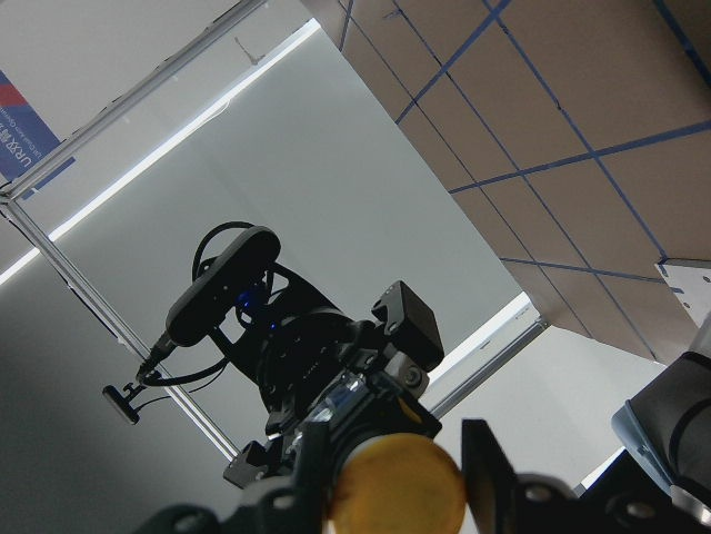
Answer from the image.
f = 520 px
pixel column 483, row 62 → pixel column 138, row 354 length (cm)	118
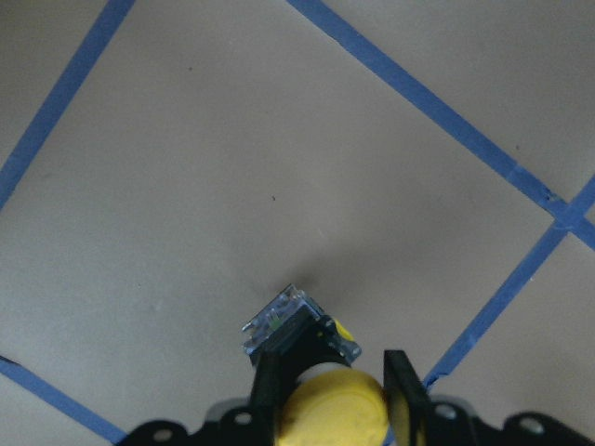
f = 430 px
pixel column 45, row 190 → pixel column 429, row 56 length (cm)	20
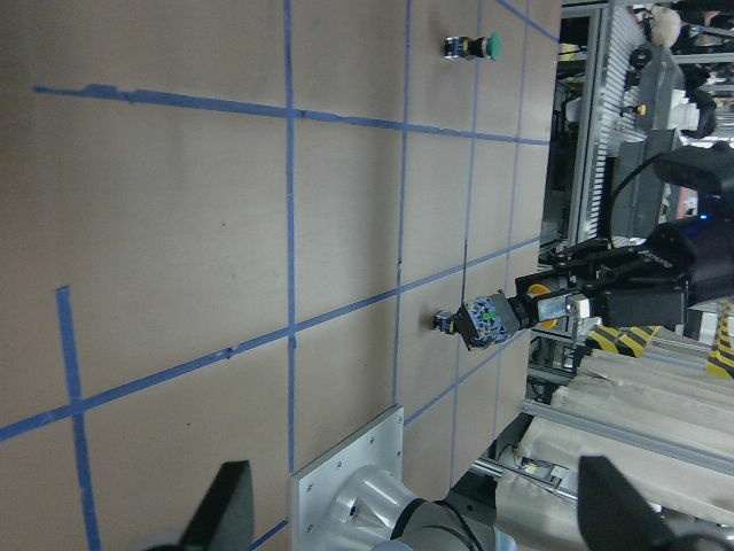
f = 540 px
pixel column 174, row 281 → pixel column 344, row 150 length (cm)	27
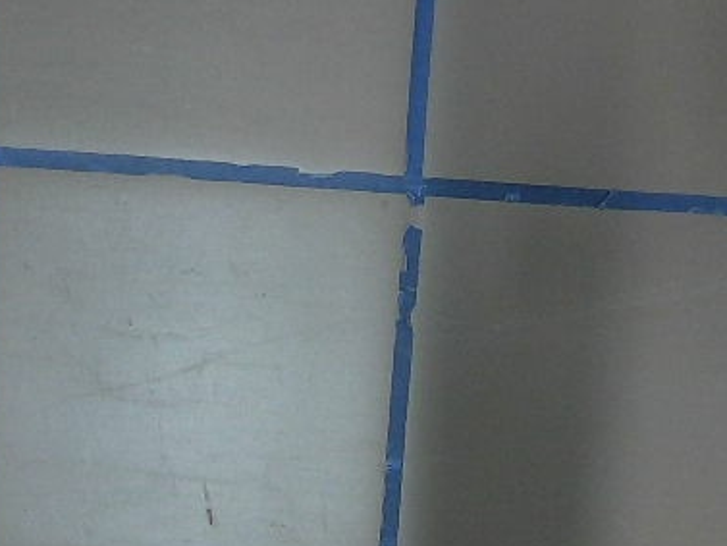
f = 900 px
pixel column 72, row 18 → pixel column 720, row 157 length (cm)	34
